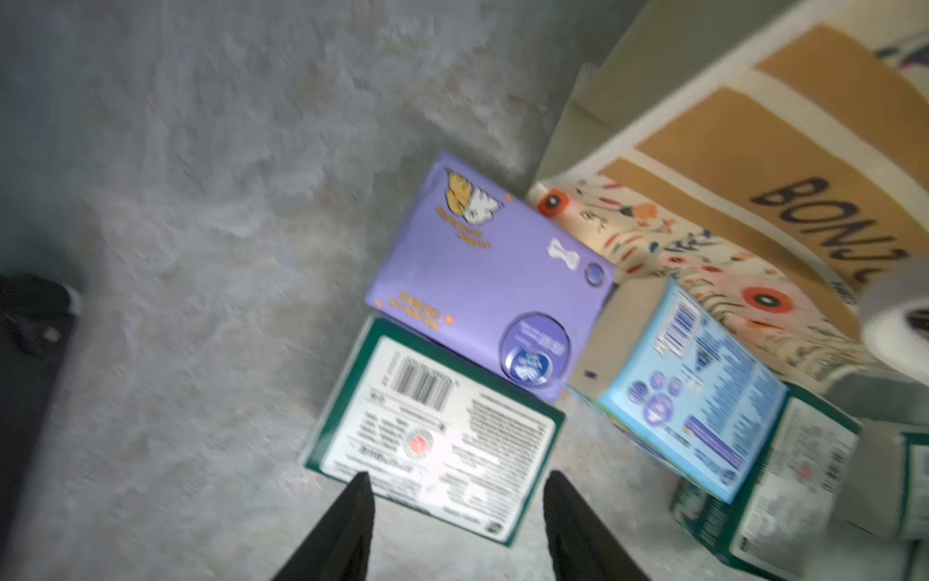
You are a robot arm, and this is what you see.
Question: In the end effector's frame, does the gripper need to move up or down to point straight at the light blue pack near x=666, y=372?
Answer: Down.

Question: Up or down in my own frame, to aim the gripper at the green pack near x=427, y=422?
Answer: Down.

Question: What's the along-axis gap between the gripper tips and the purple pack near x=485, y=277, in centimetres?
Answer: 11.8 cm.

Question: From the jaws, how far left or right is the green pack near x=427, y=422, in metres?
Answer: 0.018 m left.

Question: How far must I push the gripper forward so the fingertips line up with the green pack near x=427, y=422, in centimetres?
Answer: 7.7 cm.

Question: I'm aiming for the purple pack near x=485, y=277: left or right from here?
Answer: Right.

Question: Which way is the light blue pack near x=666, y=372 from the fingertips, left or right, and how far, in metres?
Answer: 0.142 m right.

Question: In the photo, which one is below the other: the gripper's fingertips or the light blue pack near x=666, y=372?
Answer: The gripper's fingertips.

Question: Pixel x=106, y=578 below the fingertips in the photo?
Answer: Yes.

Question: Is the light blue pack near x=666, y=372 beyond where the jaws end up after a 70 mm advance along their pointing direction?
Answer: Yes.

